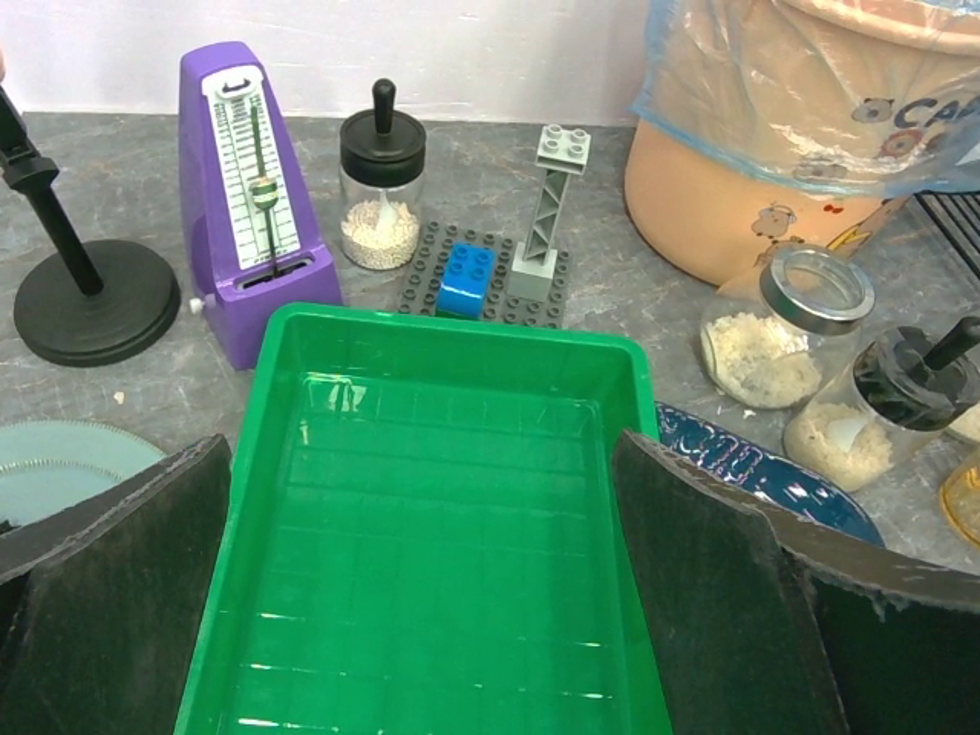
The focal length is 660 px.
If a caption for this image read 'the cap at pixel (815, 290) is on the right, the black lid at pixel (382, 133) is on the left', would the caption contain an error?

no

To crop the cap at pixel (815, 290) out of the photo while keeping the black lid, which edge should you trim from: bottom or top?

bottom

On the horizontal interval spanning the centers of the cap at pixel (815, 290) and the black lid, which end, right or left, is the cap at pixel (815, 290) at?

right

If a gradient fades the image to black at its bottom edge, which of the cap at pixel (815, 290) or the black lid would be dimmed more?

the cap

